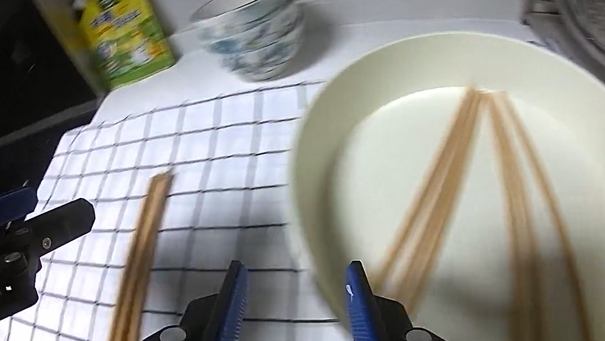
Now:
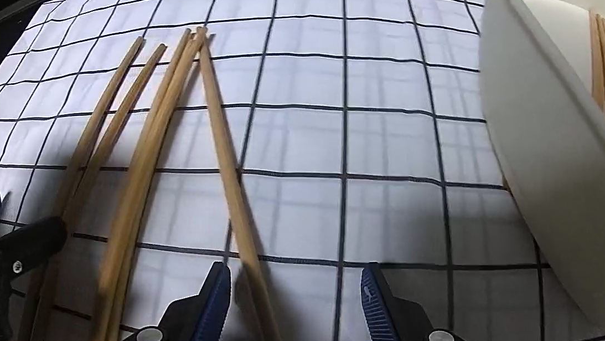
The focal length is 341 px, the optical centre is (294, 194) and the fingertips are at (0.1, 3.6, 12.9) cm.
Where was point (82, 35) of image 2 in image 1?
[95, 168]
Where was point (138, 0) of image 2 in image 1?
[129, 143]
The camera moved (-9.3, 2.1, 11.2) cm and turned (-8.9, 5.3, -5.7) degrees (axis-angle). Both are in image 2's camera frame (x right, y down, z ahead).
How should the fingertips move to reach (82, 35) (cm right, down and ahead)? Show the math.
Match in image 1: (95, 168)
Lens distortion: too large to triangulate
Depth by eye ≈ 22.0 cm
Right of the camera ≈ -17.6 cm
Down from the camera ≈ -13.2 cm
Offset = (right, down, depth) - fingertips = (-17.6, -13.2, 22.0) - (0.1, 3.6, 12.9) = (-17.7, -16.8, 9.1) cm
Between the fingers? no
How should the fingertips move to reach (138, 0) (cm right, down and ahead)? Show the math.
Match in image 1: (129, 143)
Lens distortion: too large to triangulate
Depth by eye ≈ 22.6 cm
Right of the camera ≈ -12.9 cm
Down from the camera ≈ -15.9 cm
Offset = (right, down, depth) - fingertips = (-12.9, -15.9, 22.6) - (0.1, 3.6, 12.9) = (-13.0, -19.5, 9.7) cm
Between the fingers? no
